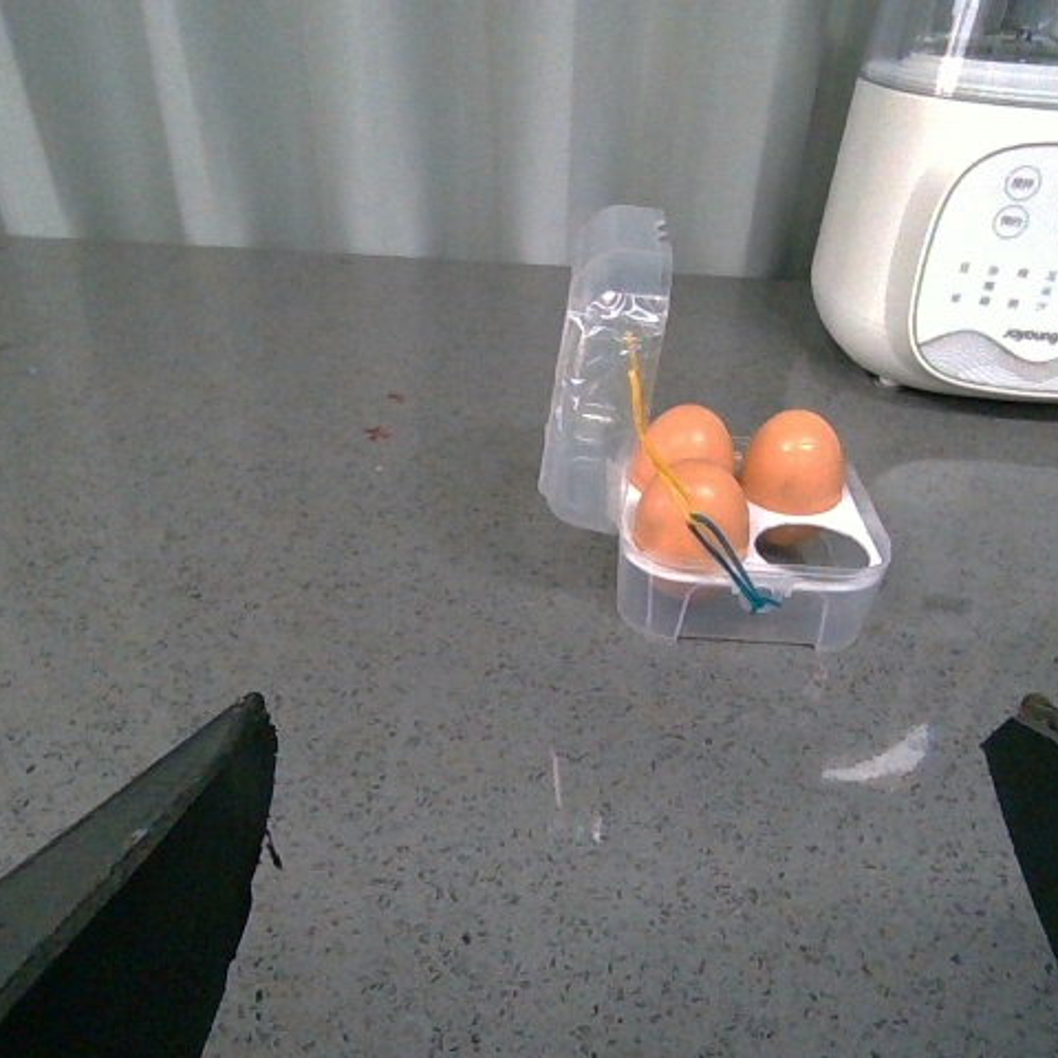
From the image, the width of the top egg at (x=792, y=468) is estimated at 3.8 centimetres.
